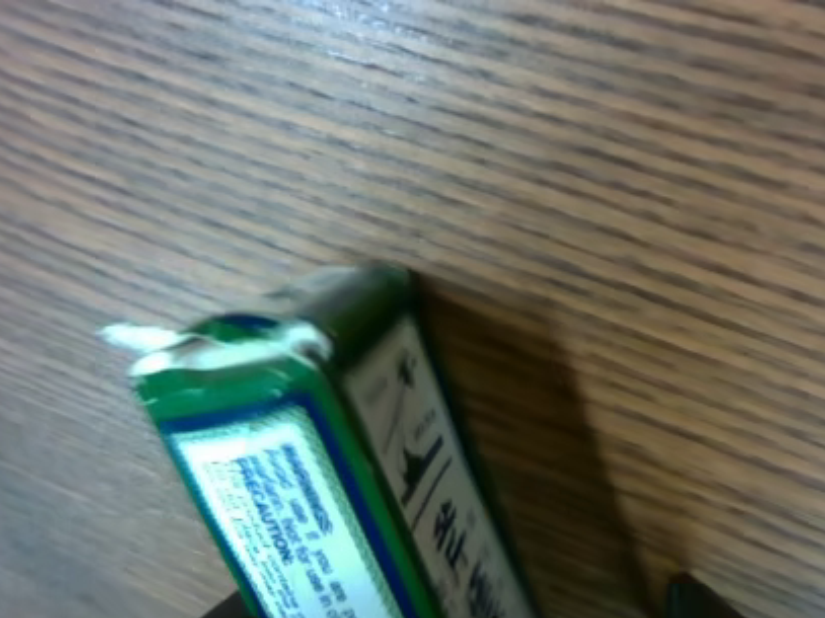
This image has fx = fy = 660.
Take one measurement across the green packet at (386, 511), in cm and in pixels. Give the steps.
Physical span: about 3.4 cm
Opposite edges: (232, 570), (482, 475)
Apparent span = sqrt((482 - 232)^2 + (570 - 475)^2) = 267 px
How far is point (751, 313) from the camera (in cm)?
7.6
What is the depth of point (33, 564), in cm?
14.7
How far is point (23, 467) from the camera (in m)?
0.13
